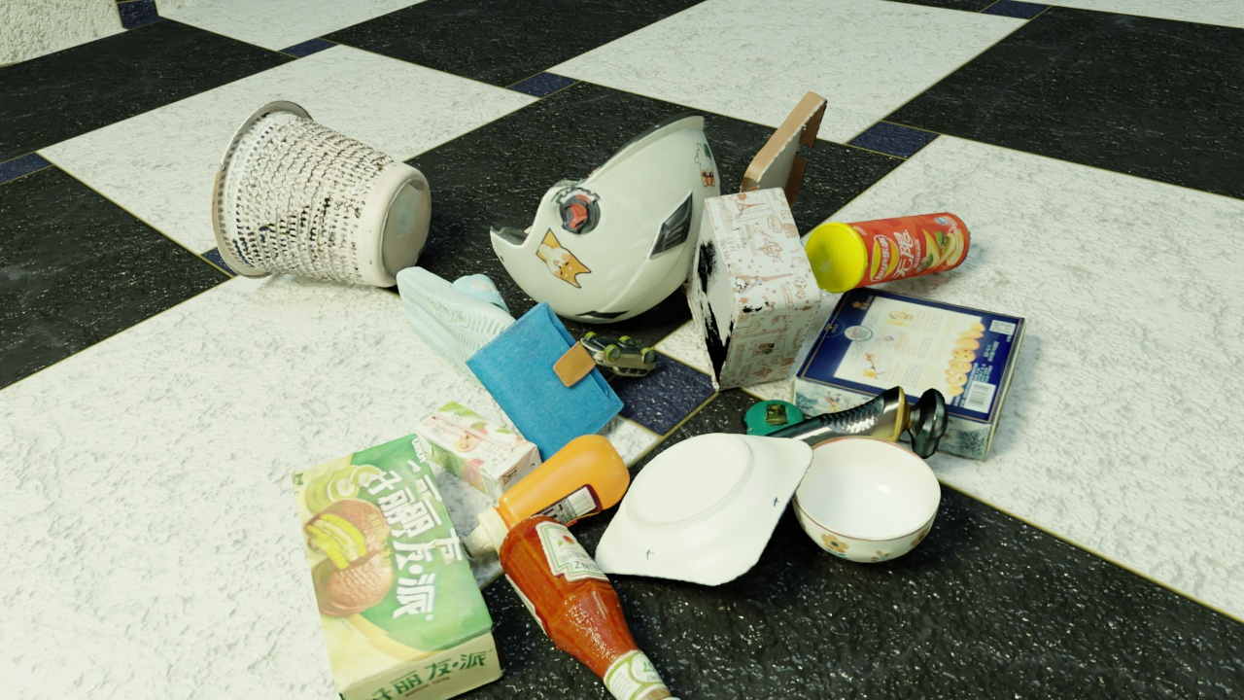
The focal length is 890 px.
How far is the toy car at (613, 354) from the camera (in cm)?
90.2
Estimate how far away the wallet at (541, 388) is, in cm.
83.8
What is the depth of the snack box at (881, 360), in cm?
87.0
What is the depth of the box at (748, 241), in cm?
88.4
